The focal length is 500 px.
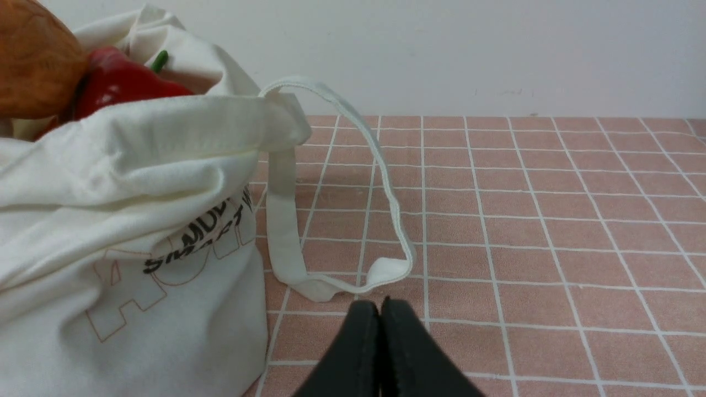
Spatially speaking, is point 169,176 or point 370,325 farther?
point 169,176

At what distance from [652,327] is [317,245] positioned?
246mm

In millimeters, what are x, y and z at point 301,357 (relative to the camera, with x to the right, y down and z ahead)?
(-39, 95, 317)

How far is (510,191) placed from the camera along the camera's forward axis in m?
0.466

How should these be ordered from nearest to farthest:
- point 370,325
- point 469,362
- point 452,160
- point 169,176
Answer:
point 370,325
point 169,176
point 469,362
point 452,160

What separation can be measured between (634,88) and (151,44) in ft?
1.636

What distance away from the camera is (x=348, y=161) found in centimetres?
50.6

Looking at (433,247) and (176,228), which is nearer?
(176,228)

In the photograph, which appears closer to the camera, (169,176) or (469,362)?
(169,176)

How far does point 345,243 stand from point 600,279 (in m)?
0.195

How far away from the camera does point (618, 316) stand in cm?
34.6

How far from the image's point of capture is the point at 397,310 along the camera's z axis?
0.108 metres

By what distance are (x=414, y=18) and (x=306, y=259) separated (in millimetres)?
287

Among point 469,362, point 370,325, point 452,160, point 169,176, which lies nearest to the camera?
point 370,325

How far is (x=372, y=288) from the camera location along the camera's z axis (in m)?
0.350

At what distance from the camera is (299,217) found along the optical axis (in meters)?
0.435

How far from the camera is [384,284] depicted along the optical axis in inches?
13.64

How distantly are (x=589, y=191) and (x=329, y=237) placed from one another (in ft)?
0.810

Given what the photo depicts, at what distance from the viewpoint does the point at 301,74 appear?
565mm

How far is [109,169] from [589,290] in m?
0.321

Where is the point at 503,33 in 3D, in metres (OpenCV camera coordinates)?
(0.147, -0.183, 0.528)

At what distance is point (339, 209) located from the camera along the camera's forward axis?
443 millimetres

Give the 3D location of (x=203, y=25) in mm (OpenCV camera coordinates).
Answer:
(-170, -194, 535)
